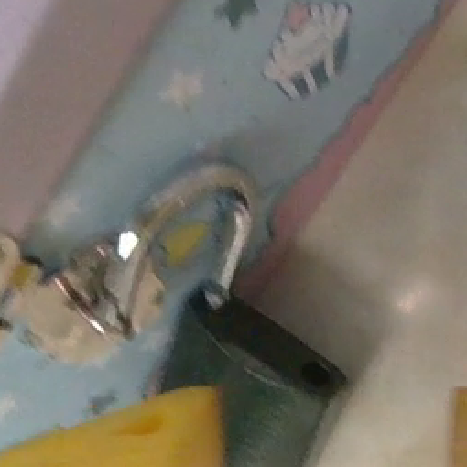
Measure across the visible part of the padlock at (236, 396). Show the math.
True size ≈ 3.0 cm
Edges: (168, 351), (313, 447)
Size in pixels = √((313 - 168)² + (447 - 351)²) = 174 px
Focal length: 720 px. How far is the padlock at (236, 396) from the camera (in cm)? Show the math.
Depth = focal length × true size / size in pixels = 720 × 3.0 / 174 = 12.4 cm
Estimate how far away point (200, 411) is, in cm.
8.3
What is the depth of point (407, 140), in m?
0.13
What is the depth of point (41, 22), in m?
0.08
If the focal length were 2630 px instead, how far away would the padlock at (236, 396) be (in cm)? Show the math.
Depth = focal length × true size / size in pixels = 2630 × 3.0 / 174 = 45.3 cm
